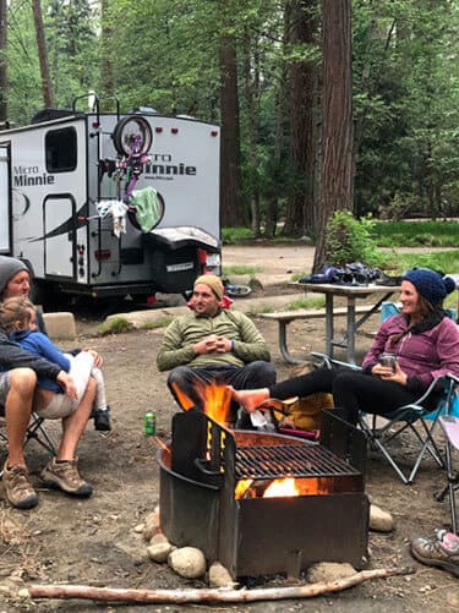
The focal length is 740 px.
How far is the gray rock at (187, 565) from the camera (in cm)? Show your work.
Opposite edges: (168, 562), (206, 562)
Real size ≈ 13.7 cm
Apparent size = 206 - 168 = 38 px
Distance from the camera = focal length * real size / apparent size = 740 * 13.7 / 38 = 266.8 cm
